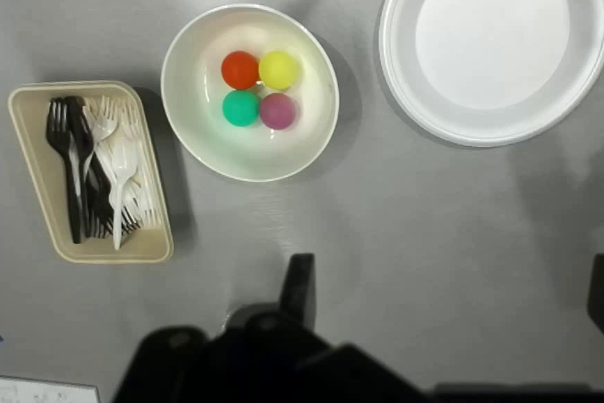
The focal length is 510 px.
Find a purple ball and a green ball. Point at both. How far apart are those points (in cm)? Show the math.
Purple ball: at (276, 105), depth ≈ 53.5 cm
Green ball: at (242, 101), depth ≈ 53.5 cm
Offset across the image ≈ 3.6 cm
Depth offset = 53.5 - 53.5 = 0.0 cm
Distance = sqrt(offset across the image^2 + depth offset^2) = sqrt(3.6^2 + 0.0^2) = 3.6 cm
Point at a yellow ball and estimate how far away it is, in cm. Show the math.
Pixel: (280, 69)
Opposite edges: (259, 70), (298, 70)
Size in the image = 298 - 259 = 39 px
Real size ≈ 4.0 cm
Distance = focal length * real size / size in the image = 510 * 4.0 / 39 = 52.3 cm
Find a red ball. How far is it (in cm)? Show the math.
Pixel: (239, 69)
Opposite edges: (237, 51), (241, 89)
Size in the image = sqrt((241 - 237)^2 + (89 - 51)^2) = 38 px
Real size ≈ 3.8 cm
Distance = focal length * real size / size in the image = 510 * 3.8 / 38 = 51.0 cm
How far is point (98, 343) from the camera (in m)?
0.75
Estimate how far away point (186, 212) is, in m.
0.65
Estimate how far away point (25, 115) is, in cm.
56.6
